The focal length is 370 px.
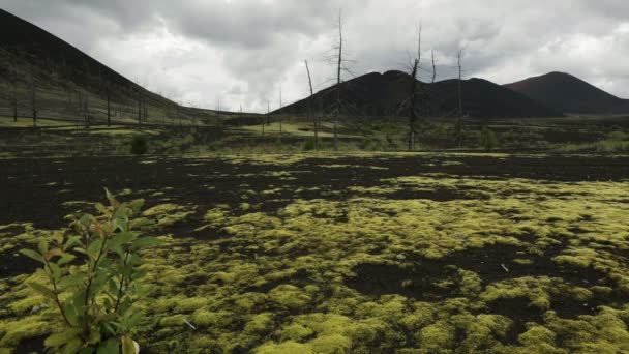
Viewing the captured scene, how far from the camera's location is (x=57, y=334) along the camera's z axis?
2.32 meters

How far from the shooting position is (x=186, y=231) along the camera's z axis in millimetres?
7434

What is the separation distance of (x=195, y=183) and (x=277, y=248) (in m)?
8.00

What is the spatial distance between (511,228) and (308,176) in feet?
29.2

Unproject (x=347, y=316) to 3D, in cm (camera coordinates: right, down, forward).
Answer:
(35, 149, 399)

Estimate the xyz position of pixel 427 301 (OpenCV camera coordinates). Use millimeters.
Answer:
(1314, 1447, 4320)

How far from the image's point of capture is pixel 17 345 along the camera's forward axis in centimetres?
358

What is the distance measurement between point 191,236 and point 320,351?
4429 mm

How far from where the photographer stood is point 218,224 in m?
7.91

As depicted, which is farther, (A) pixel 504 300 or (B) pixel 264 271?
(B) pixel 264 271

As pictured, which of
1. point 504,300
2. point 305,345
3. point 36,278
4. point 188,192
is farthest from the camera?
point 188,192

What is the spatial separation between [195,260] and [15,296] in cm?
219

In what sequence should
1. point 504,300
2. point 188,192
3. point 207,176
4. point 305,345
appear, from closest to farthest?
point 305,345, point 504,300, point 188,192, point 207,176

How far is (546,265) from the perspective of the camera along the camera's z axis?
5.37 m

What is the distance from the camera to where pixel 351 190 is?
11609 millimetres

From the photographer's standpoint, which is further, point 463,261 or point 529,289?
point 463,261

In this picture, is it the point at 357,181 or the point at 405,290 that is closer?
the point at 405,290

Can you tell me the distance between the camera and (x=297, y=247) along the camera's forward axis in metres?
6.30

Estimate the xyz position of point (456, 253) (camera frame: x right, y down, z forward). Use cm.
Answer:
(227, 121, 594)

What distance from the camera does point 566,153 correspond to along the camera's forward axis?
26.4m

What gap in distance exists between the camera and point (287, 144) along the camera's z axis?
170 feet

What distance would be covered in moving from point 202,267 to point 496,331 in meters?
3.87

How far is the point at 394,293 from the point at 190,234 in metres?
4.30
